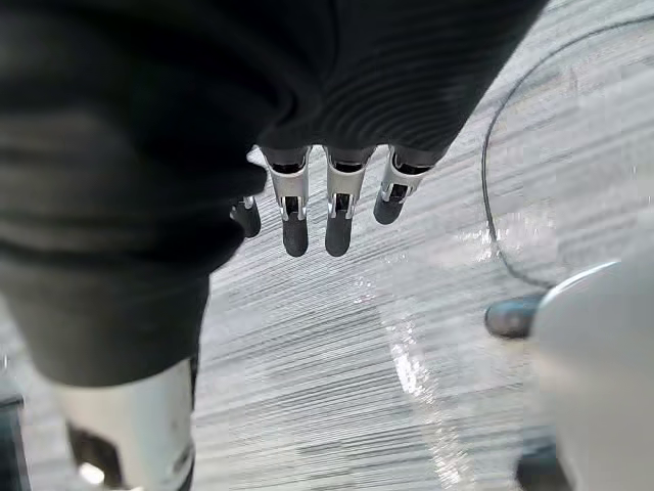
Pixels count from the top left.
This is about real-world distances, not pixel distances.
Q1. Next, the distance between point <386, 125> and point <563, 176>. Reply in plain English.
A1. Point <563, 176> lies at a distance from point <386, 125> of about 54.8 centimetres.

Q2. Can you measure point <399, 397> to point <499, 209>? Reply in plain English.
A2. In the real scene, point <399, 397> and point <499, 209> are separated by 35.6 centimetres, point to point.

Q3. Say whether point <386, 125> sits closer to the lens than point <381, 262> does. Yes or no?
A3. yes

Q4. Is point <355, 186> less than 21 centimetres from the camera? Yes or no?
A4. yes

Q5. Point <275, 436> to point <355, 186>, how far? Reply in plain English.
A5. In the real scene, point <275, 436> and point <355, 186> are separated by 62.5 centimetres, point to point.

